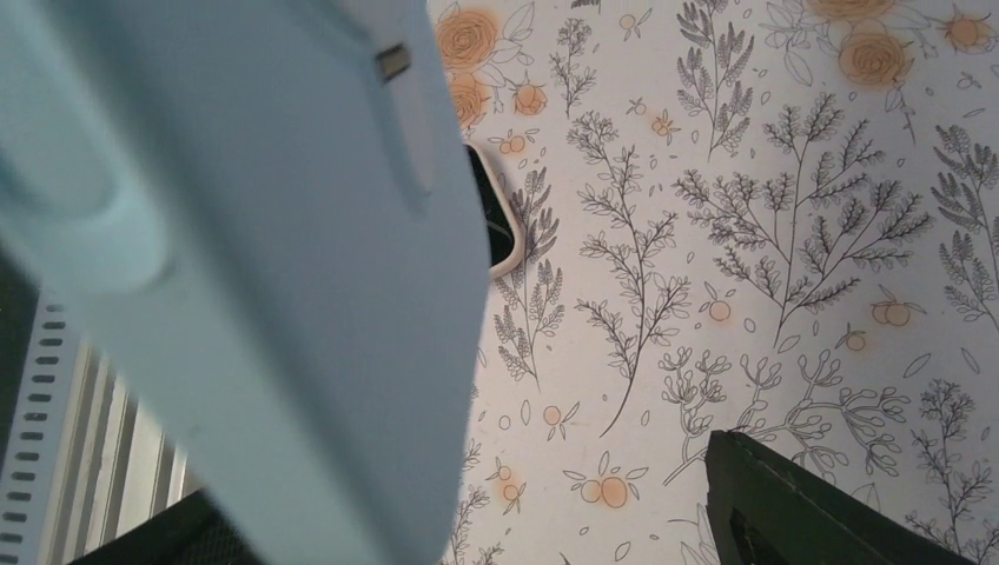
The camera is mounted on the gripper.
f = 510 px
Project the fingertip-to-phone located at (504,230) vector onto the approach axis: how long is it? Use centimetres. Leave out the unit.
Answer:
16.3
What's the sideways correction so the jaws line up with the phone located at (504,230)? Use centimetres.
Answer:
left: 0.5
